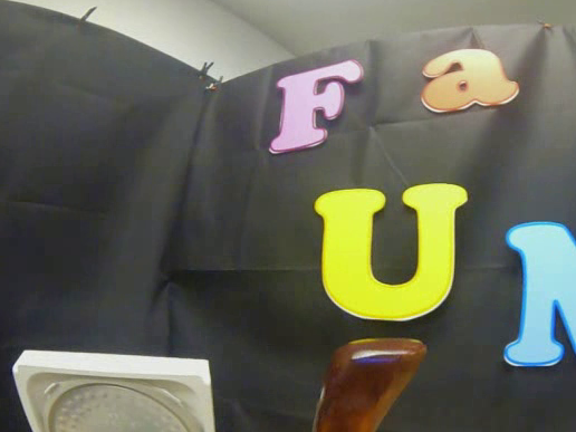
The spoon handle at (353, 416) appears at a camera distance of 81 mm.
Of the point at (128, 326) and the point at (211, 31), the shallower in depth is the point at (128, 326).
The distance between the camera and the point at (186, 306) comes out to 937 mm.
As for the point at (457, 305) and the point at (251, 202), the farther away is the point at (251, 202).
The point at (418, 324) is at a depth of 624 mm.
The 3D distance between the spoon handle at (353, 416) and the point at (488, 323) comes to 603 mm.
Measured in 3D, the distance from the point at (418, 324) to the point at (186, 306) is 619 mm.
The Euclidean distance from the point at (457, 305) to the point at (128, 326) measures 921 mm.
